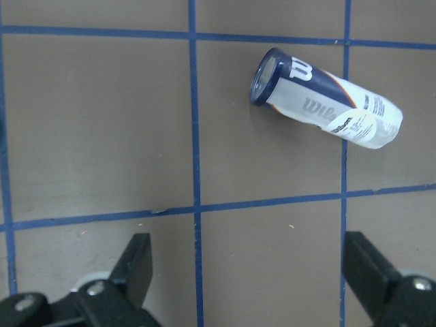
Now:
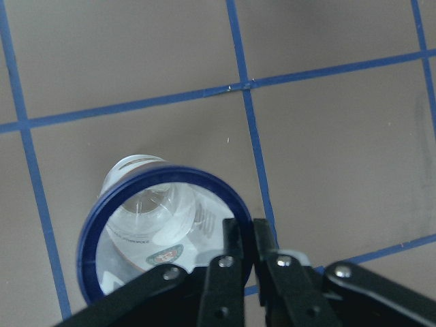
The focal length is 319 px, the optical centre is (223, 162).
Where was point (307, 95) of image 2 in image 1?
[384, 61]
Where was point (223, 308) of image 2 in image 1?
on the gripper
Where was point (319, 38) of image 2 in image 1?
[400, 21]
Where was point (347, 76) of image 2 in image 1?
[413, 54]
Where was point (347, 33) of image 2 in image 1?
[419, 22]
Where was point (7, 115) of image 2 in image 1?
[179, 28]
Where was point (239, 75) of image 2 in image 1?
[342, 36]
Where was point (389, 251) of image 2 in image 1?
[416, 187]
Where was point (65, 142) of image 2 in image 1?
[216, 58]
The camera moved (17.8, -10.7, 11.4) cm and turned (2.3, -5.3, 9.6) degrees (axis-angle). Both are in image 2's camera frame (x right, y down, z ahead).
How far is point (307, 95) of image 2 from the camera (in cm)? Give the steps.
Same point in image 1: (384, 61)
Lens distortion: small
Without the rotation = (384, 61) rotated by (-2.3, 5.3, -9.6) degrees = (401, 41)
Shift in x = 401 - 307 = 94 px
Pixels from centre = 401 - 223 = 178 px
Depth = (focal length × move right - pixels from centre × move ahead) / shift = (319 × 17.8 - 178 × 11.4) / 94 = (5678.2 - 2029.2) / 94 = 3649 / 94 = 38.8 cm
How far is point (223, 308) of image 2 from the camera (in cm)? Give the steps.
Same point in image 1: it moves with the camera, so can't triangulate
Depth by eye ≈ 8.3 cm
